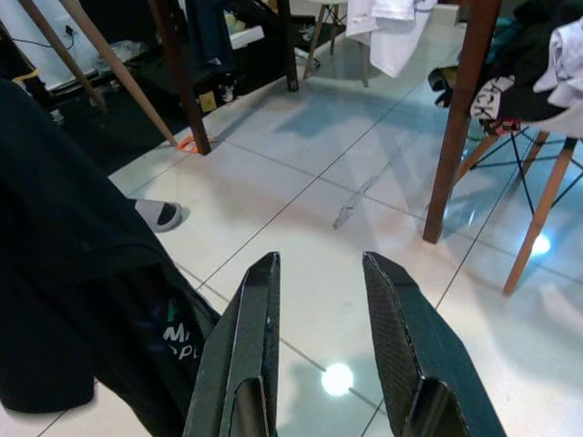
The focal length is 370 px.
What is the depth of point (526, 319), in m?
0.85
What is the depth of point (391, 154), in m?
1.33
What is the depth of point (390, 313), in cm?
8.5
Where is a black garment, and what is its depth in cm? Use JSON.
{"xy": [144, 336], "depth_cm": 27.4}
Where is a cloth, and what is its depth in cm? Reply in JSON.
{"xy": [563, 75], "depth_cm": 59.7}
